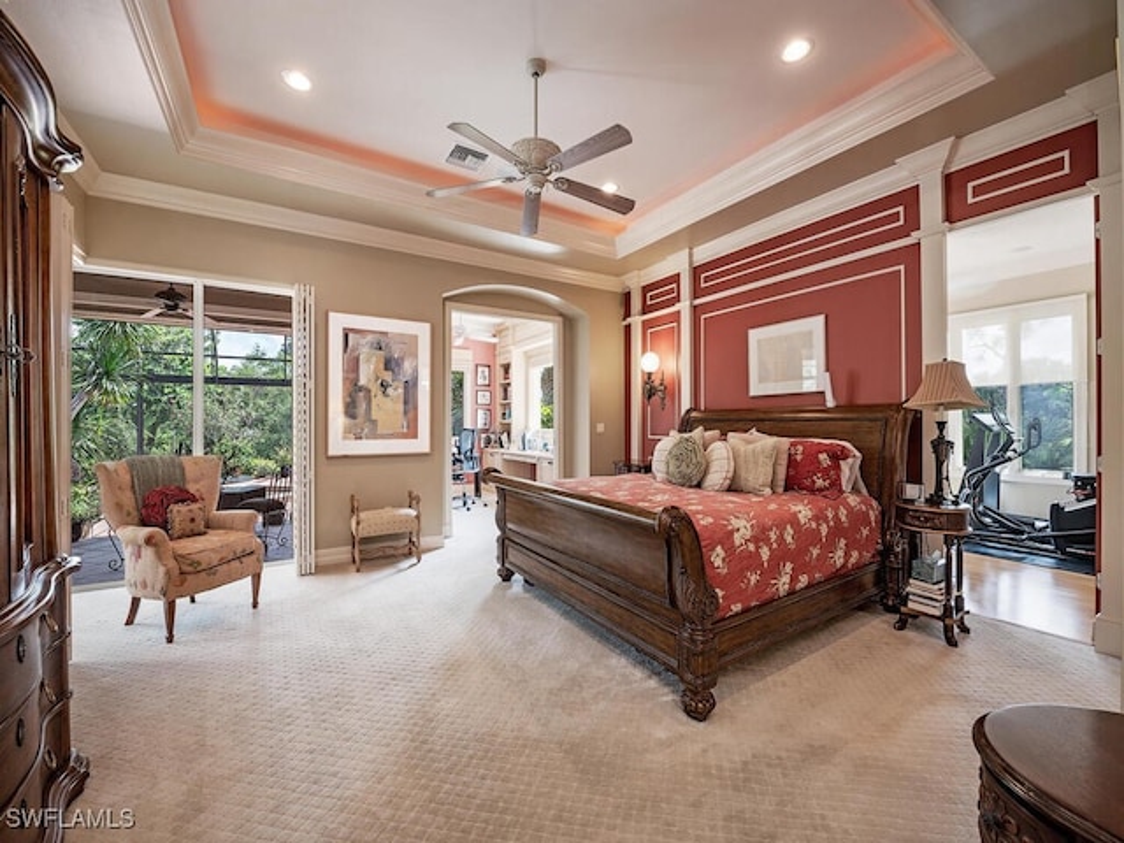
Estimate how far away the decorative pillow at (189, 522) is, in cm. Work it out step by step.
Edges: (167, 520), (207, 520)
True size: about 25.9 cm
Apparent size = 207 - 167 = 40 px
Focal length: about 500 px
Depth = focal length * true size / apparent size = 500 * 25.9 / 40 = 323.8 cm
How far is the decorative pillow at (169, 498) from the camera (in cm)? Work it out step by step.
Edges: (140, 502), (197, 501)
True size: about 36.3 cm
Apparent size = sqrt((197 - 140)^2 + (502 - 501)^2) = 57 px
Depth = focal length * true size / apparent size = 500 * 36.3 / 57 = 318.4 cm
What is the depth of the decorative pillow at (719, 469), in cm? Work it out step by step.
Edges: (722, 439), (715, 491)
True size: about 37.8 cm
Apparent size = sqrt((722 - 715)^2 + (491 - 439)^2) = 52 px
Depth = focal length * true size / apparent size = 500 * 37.8 / 52 = 363.5 cm
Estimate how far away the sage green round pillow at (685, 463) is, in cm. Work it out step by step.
Edges: (685, 433), (685, 487)
True size: about 40.3 cm
Apparent size = 487 - 433 = 54 px
Depth = focal length * true size / apparent size = 500 * 40.3 / 54 = 373.1 cm
